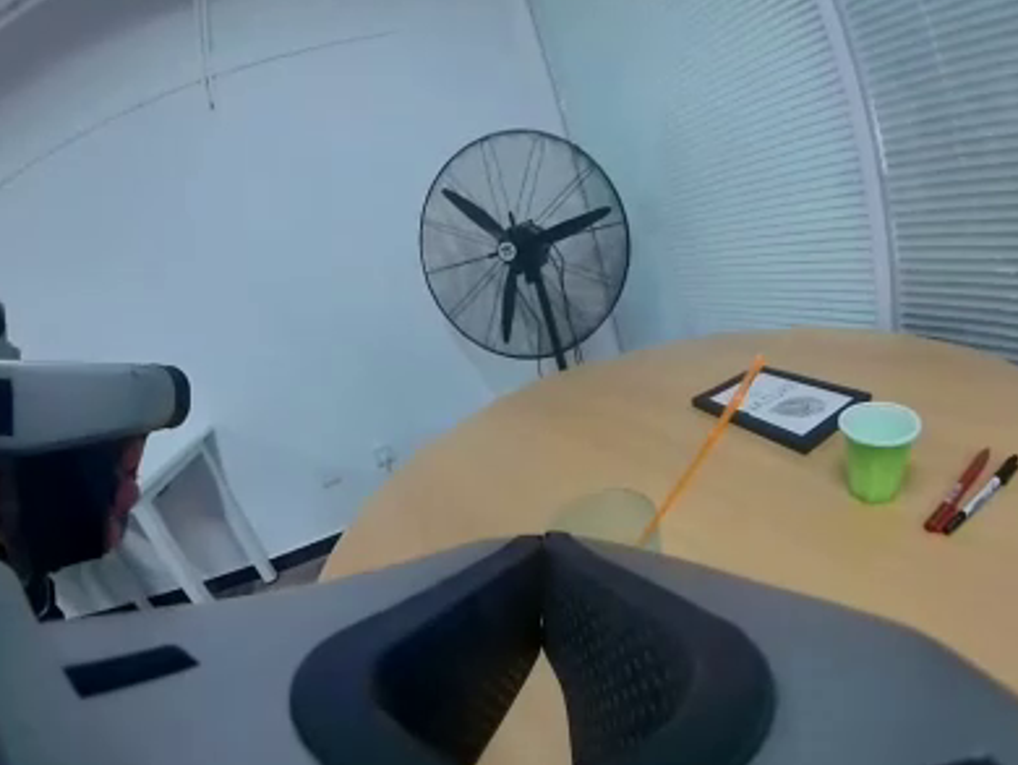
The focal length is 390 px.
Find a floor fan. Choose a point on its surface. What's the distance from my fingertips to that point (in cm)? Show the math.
Where the fingertips would meet: pixel (518, 526), depth ≈ 10.7 cm
Floor fan: pixel (525, 220), depth ≈ 129.6 cm
Ahead = object depth − fingertip depth = 129.6 − 10.7 = 118.9 cm
Right of the fingertips ≈ -5.0 cm
Down from the fingertips ≈ -45.8 cm
Straight-line distance = √(ahead² + right² + down²) = √(118.9² + (-5.0)² + (-45.8)²) = 127.5 cm
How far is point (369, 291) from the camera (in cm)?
151.6
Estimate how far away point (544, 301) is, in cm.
141.9
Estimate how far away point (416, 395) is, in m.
1.64
